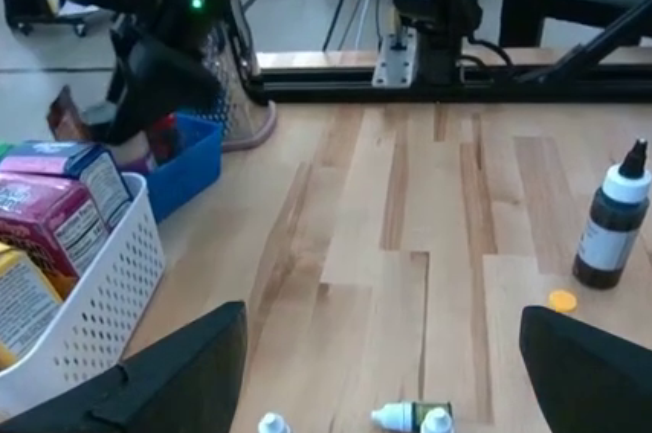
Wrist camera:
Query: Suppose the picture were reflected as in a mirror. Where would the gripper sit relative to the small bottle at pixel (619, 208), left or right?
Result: right
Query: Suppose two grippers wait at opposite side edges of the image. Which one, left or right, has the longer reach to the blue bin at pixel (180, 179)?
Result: right
